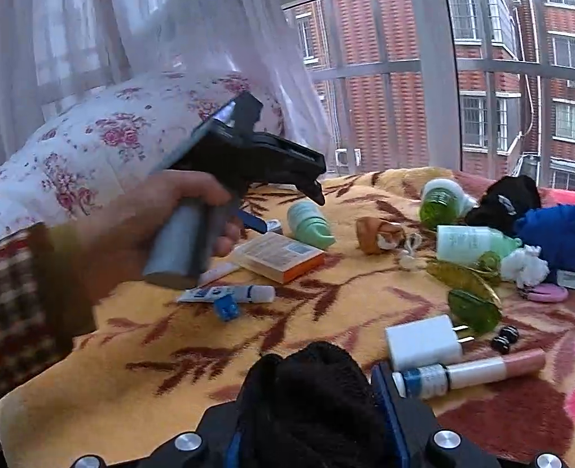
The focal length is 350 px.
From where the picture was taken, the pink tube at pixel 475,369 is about 20.5 centimeters away.
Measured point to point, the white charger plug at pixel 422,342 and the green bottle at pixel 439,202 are 23.0 centimeters apart.
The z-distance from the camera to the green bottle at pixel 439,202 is 40.6 centimeters.
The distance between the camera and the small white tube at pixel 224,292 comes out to 36.1 centimeters.
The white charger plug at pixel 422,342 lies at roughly 23.3 centimeters from the camera.
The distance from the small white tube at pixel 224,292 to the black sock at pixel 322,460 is 29.6 centimeters.
